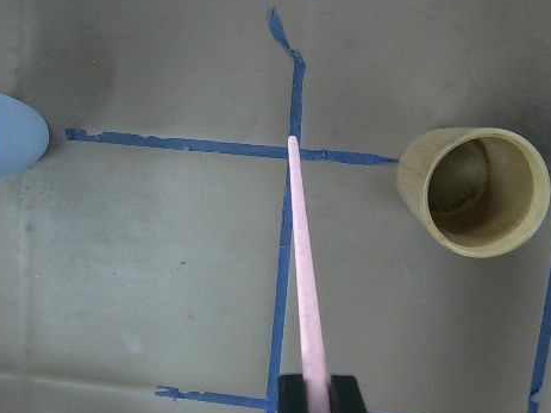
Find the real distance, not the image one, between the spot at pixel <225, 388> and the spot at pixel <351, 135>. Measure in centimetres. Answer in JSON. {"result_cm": 26.8}
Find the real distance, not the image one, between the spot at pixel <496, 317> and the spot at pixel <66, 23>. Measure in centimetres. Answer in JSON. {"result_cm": 46.6}
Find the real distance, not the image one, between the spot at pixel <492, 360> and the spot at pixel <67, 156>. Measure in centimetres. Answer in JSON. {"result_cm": 43.2}
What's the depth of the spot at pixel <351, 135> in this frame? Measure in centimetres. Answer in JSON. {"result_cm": 48.0}
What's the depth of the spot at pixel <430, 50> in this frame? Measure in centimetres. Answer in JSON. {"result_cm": 46.2}
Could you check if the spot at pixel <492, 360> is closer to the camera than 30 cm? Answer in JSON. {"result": false}
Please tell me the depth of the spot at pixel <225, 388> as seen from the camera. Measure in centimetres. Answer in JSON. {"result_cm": 52.9}
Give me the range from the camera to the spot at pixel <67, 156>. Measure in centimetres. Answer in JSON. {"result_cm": 51.1}
